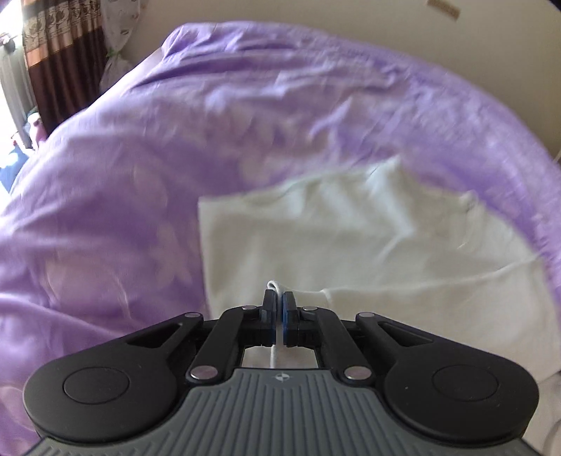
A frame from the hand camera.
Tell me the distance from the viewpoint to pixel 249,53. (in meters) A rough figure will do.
Approx. 0.41 m.
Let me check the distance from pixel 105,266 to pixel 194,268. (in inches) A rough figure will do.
Approx. 3 in.
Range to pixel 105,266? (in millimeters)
Approx. 156 mm.
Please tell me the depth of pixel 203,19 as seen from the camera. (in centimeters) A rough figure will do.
Approx. 111 cm.
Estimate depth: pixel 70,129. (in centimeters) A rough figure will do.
Approx. 21 cm.
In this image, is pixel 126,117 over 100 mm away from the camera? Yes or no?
Yes.
